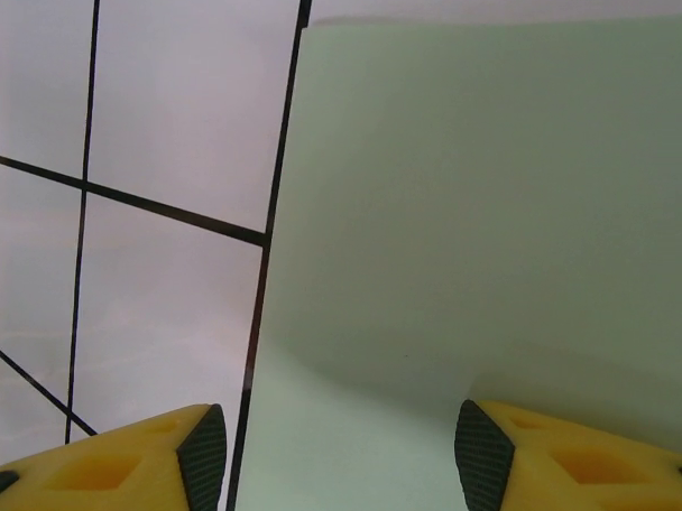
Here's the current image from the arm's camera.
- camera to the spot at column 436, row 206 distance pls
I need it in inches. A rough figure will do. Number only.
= 4
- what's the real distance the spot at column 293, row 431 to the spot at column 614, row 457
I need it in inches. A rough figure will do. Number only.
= 3
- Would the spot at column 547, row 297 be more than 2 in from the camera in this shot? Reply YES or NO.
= YES
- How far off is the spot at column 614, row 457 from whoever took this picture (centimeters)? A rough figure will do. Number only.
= 7
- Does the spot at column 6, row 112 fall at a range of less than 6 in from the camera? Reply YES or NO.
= NO
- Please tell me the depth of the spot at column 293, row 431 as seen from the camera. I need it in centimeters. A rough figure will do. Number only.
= 12
